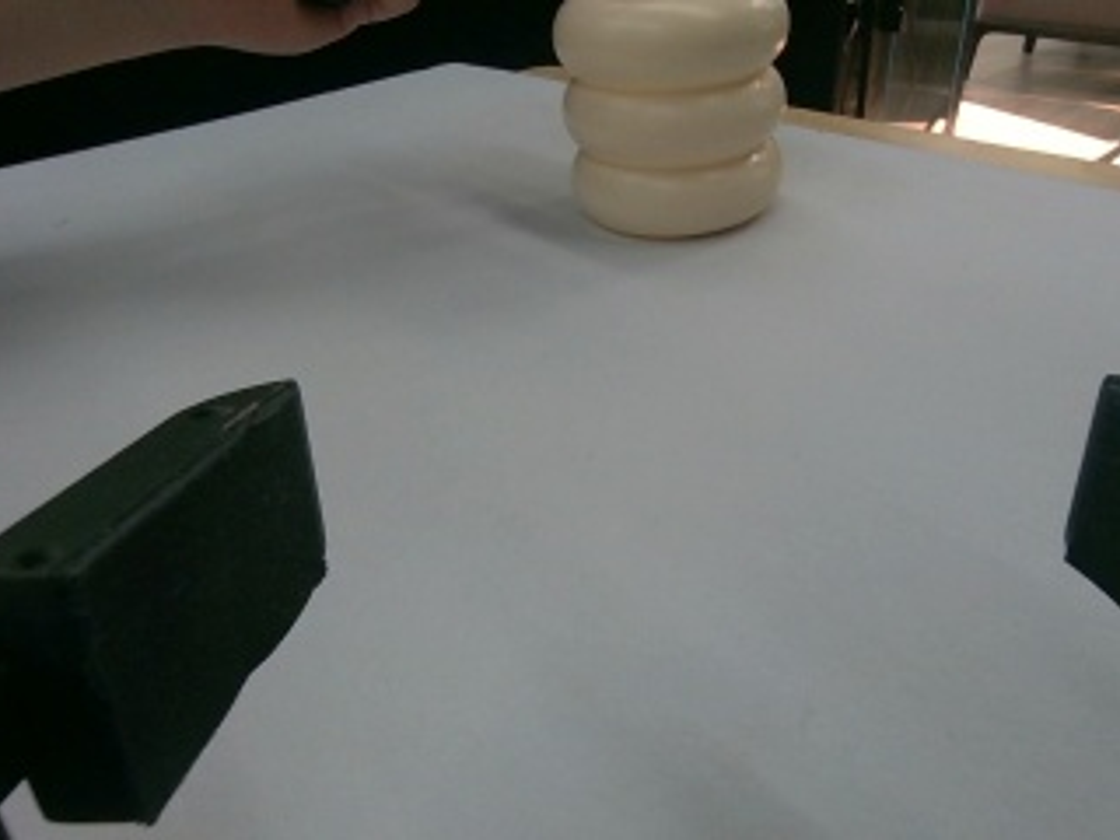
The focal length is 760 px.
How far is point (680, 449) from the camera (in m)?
0.231
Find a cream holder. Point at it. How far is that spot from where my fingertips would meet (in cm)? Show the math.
Where the fingertips would meet: at (699, 463), depth ~ 11.2 cm
Cream holder: at (677, 113), depth ~ 31.6 cm
Ahead = object depth - fingertip depth = 31.6 - 11.2 = 20.4 cm
Right of the fingertips ~ 0.7 cm
Down from the fingertips ~ -13.4 cm
Distance = sqrt(ahead**2 + right**2 + down**2) = sqrt(20.4**2 + 0.7**2 + (-13.4)**2) = 24.4 cm
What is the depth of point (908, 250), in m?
0.331
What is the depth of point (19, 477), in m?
0.240
